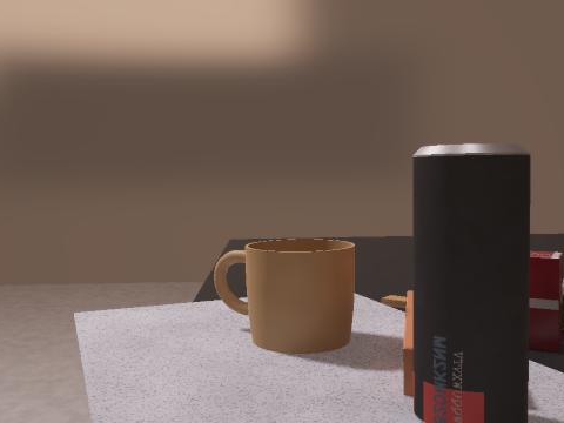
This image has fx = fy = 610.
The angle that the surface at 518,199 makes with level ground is 90 deg.
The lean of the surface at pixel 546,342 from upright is 0 deg.
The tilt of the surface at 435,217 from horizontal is 90 deg.
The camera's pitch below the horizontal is 4 deg.
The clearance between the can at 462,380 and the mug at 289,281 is 0.10 m.
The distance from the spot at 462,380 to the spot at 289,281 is 0.16 m.
